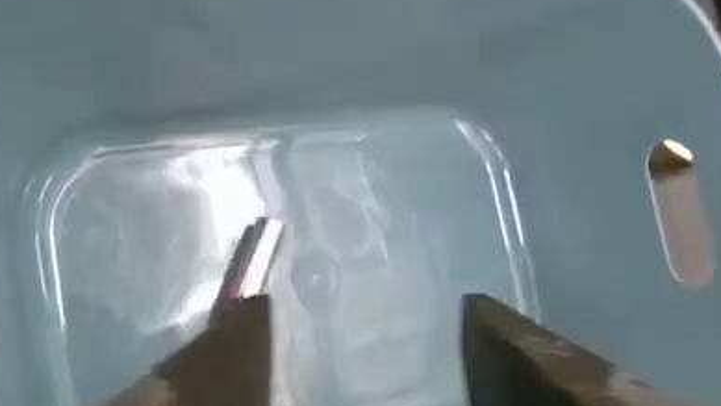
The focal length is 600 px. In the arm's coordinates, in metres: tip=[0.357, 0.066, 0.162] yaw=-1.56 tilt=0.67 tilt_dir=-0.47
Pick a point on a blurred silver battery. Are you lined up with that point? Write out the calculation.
Blurred silver battery: at (247, 260)
Where the gripper would land if lowered vertically: (188, 342)
Offset right in the picture ≈ 0.024 m
Offset up in the picture ≈ 0.038 m
Picture right, in the arm's axes = (cos(yaw), sin(yaw)) = (cos(-1.56), sin(-1.56)) = (0.011, -1.000)
Picture up, in the arm's axes = (-sin(yaw), cos(yaw)) = (1.000, 0.011)
Move = offset right × picture right + offset up × picture up = 0.024 × (0.011, -1.000) + 0.038 × (1.000, 0.011) = (0.038, -0.024) m
New position = tip + move = (0.357, 0.066) + (0.038, -0.024) = (0.395, 0.042) m
Distance to move = √(0.038² + (-0.024)²) = 0.045 m
Lined up (within 0.02 m)? 0.045 ≥ 0.02, so no
